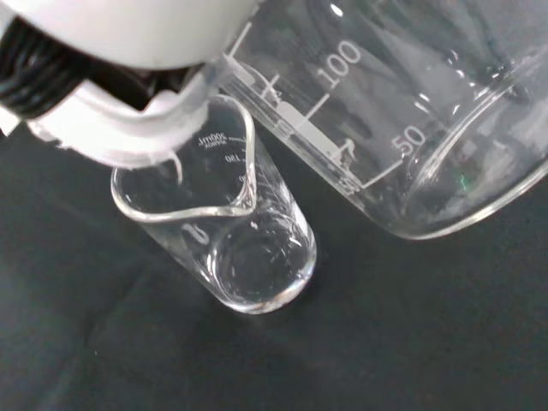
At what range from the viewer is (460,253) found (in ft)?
0.853

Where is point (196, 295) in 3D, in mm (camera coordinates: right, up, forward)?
(-46, -51, 300)

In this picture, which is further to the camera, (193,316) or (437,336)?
(193,316)

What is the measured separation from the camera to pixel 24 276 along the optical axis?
0.359 metres

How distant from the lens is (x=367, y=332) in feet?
0.833

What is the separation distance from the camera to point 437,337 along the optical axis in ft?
0.791

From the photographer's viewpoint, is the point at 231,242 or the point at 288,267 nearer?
the point at 231,242

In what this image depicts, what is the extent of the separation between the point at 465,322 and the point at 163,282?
0.561 feet

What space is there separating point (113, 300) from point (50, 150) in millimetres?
173

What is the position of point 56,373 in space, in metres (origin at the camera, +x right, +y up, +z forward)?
(-0.127, -0.097, 0.305)

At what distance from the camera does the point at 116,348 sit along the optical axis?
0.983 feet

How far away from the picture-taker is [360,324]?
25.7 centimetres

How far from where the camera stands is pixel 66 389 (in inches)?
11.67

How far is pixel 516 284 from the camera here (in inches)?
9.55

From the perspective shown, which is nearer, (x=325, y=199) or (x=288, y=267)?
(x=288, y=267)

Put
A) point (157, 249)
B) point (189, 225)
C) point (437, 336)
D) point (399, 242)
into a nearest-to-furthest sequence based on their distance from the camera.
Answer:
point (189, 225)
point (437, 336)
point (399, 242)
point (157, 249)

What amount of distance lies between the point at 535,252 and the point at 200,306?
0.174 meters

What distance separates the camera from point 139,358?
0.953 feet

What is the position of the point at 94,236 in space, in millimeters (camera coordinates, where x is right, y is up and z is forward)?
(-123, -21, 356)

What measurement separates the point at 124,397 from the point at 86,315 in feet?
0.208

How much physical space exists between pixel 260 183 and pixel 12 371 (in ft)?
0.689

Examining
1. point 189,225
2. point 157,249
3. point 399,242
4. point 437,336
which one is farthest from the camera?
point 157,249

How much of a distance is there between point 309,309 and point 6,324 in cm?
20.4
